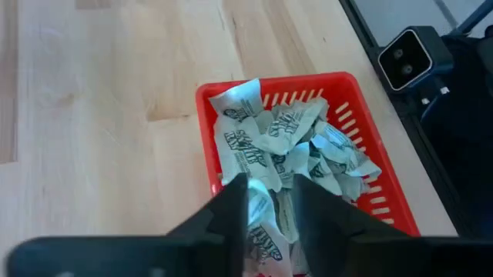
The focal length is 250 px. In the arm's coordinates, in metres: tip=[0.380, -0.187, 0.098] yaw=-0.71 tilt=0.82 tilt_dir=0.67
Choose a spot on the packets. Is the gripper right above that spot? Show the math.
Packets: pixel (293, 131)
Where the gripper would land: (258, 197)
Error right in the picture ≈ 0.024 m
Error up in the picture ≈ 0.043 m
Picture right, in the arm's axes = (cos(yaw), sin(yaw)) = (cos(-0.71), sin(-0.71)) = (0.758, -0.652)
Picture up, in the arm's axes = (-sin(yaw), cos(yaw)) = (0.652, 0.758)
Move = error right * picture right + error up * picture up = 0.024 * (0.758, -0.652) + 0.043 * (0.652, 0.758) = (0.046, 0.017) m
Goal = tip + move = (0.380, -0.187) + (0.046, 0.017) = (0.426, -0.170) m
Length of the move = sqrt(0.046^2 + 0.017^2) = 0.049 m
Lined up (within 0.02 m)? 0.049 >= 0.02, so no
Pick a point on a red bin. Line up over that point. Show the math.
Red bin: pixel (309, 78)
Where the gripper would land: (258, 197)
Error right in the picture ≈ 0.037 m
Error up in the picture ≈ 0.083 m
Picture right, in the arm's axes = (cos(yaw), sin(yaw)) = (cos(-0.71), sin(-0.71)) = (0.758, -0.652)
Picture up, in the arm's axes = (-sin(yaw), cos(yaw)) = (0.652, 0.758)
Move = error right * picture right + error up * picture up = 0.037 * (0.758, -0.652) + 0.083 * (0.652, 0.758) = (0.082, 0.039) m
Goal = tip + move = (0.380, -0.187) + (0.082, 0.039) = (0.462, -0.148) m
Length of the move = sqrt(0.082^2 + 0.039^2) = 0.091 m
Lined up to begin with (within 0.02 m)? 0.091 >= 0.02, so no
